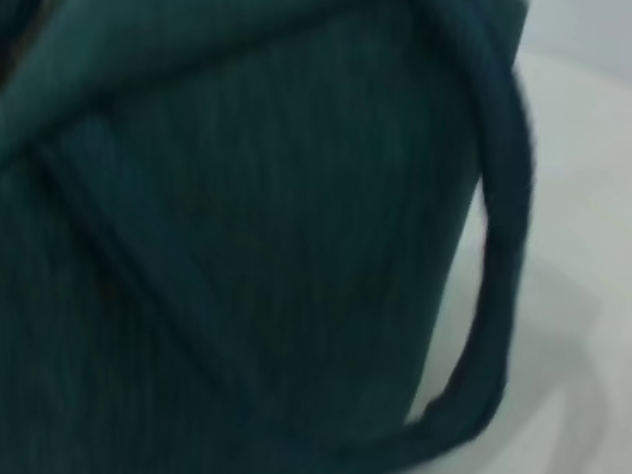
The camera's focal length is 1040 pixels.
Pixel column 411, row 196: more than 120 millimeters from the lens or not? Yes.
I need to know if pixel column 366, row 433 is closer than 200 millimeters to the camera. No.
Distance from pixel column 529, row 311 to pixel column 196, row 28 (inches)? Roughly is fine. 10 inches
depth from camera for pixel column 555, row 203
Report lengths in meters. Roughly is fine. Roughly 0.50 meters from the viewpoint.
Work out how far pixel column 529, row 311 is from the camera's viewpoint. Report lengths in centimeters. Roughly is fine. Looks like 45 centimeters.
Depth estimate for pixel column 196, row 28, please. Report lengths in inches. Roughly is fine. 9 inches or so.
